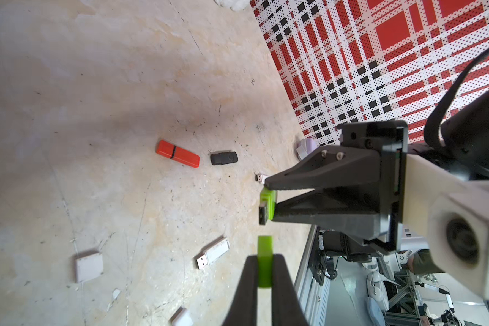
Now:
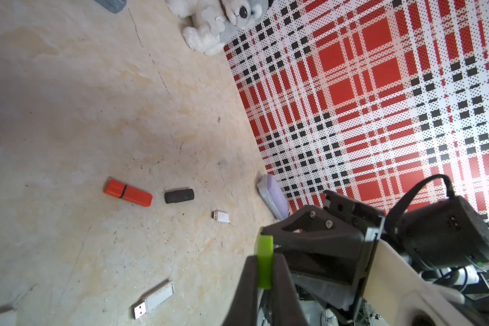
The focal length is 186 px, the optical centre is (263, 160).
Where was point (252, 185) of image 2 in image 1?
[291, 150]
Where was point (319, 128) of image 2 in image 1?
[363, 81]
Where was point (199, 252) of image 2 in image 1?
[247, 213]
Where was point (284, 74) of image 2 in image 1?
[320, 22]
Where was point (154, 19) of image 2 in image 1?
out of view
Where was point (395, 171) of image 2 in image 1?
hidden
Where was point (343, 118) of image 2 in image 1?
[395, 64]
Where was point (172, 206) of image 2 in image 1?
[218, 168]
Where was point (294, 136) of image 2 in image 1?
[333, 95]
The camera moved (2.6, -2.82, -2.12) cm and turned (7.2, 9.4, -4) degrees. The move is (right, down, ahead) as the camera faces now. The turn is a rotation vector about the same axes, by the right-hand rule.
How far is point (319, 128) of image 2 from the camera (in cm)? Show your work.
Match in image 1: (363, 81)
Lens distortion: small, but non-square pixels can throw off triangulation
Estimated depth ≈ 70.7 cm
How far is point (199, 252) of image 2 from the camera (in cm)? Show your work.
Match in image 1: (247, 213)
Lens distortion: small, but non-square pixels can throw off triangulation
Estimated depth ≈ 32.9 cm
